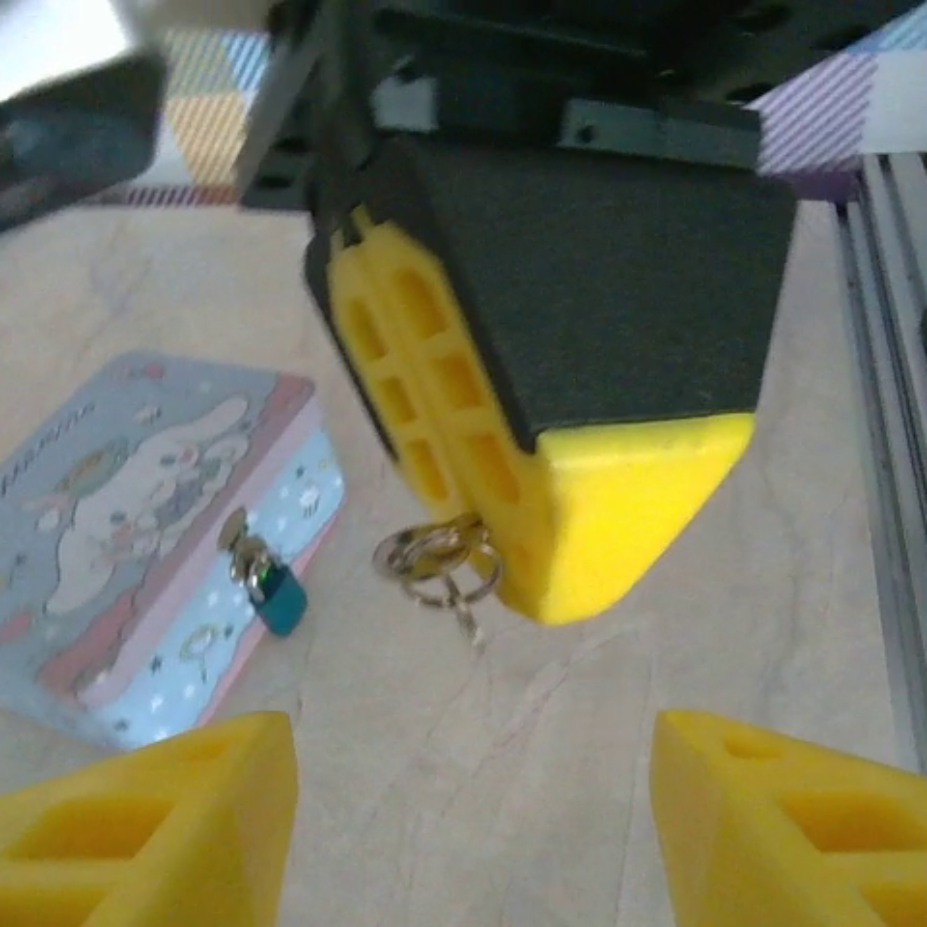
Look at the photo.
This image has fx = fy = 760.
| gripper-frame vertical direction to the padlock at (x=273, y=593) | down |
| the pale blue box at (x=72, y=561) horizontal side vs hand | left |
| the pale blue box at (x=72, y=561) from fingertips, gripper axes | left 15.8 cm; down 9.4 cm; forward 18.7 cm |
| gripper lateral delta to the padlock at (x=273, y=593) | left 8.6 cm |
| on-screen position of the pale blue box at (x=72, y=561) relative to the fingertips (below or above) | above |
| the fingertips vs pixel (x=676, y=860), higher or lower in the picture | higher |
